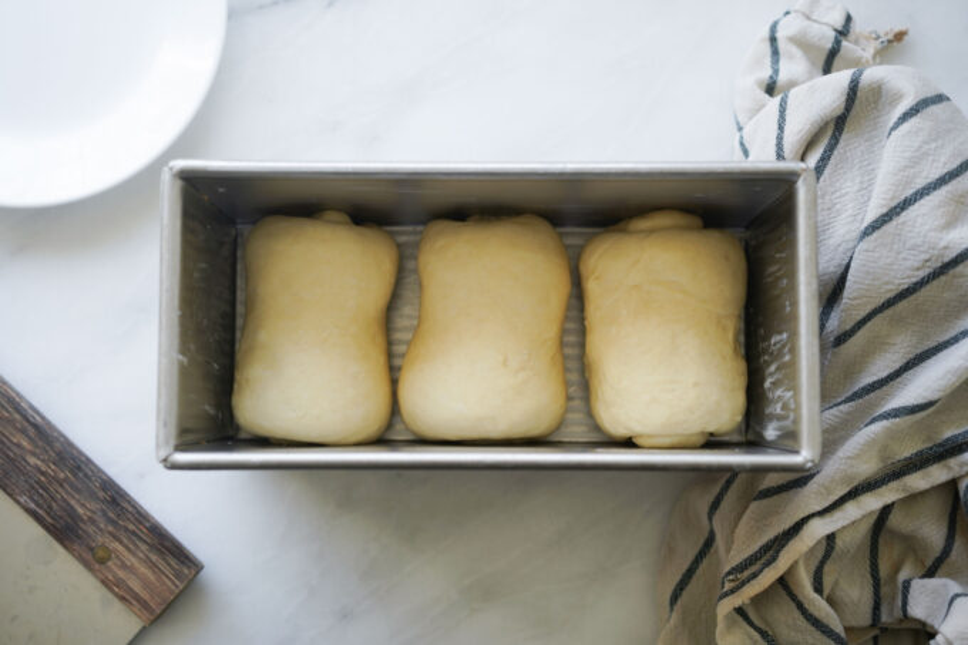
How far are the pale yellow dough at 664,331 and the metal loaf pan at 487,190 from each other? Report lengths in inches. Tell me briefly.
Approximately 3 in.
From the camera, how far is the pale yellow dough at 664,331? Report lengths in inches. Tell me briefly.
Maybe 17 in.
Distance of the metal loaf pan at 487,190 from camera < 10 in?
No
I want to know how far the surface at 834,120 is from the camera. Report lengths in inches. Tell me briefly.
About 18 in.
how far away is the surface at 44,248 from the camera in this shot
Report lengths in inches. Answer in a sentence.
Its depth is about 19 in.
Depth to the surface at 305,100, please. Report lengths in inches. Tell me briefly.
Around 19 in.
